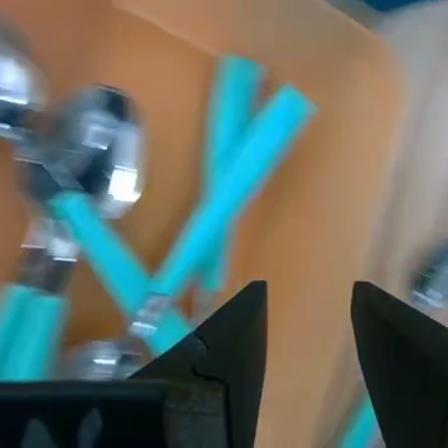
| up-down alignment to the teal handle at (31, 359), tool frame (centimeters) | down: 4.4 |
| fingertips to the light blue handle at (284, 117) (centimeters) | 11.1 |
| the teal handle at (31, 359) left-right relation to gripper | left |
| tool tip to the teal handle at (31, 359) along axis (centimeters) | 3.0 |
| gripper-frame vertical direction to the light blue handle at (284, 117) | up |
